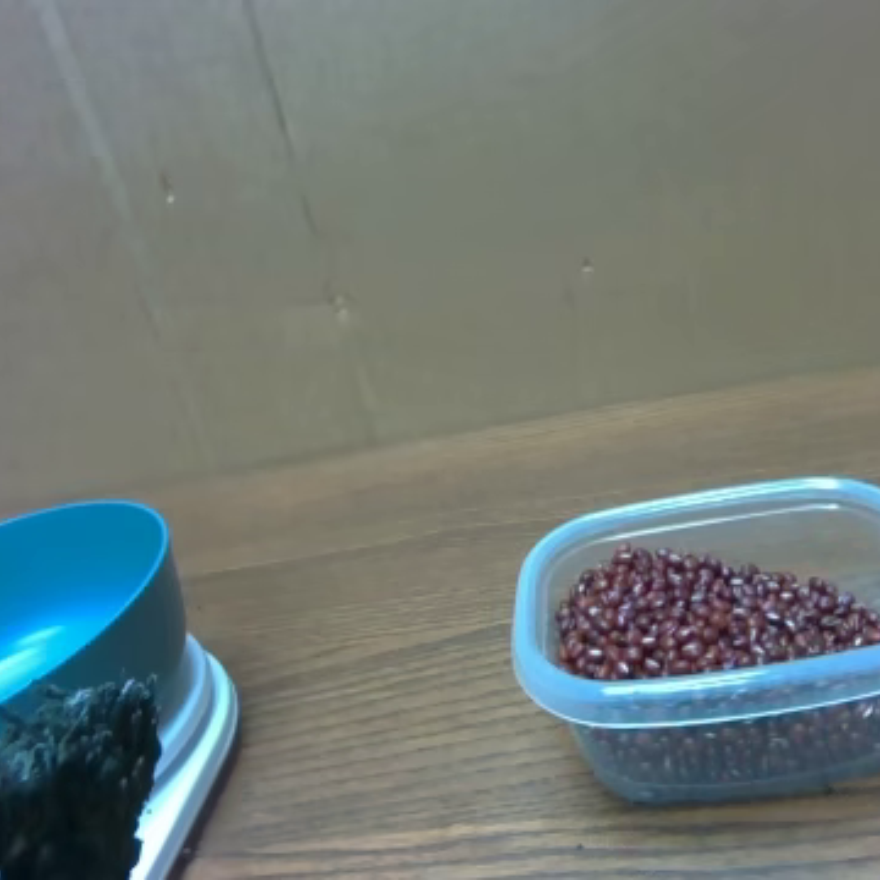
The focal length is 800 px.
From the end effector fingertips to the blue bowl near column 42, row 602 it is 39 cm.
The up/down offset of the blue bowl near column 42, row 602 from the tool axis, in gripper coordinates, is 17 cm down.
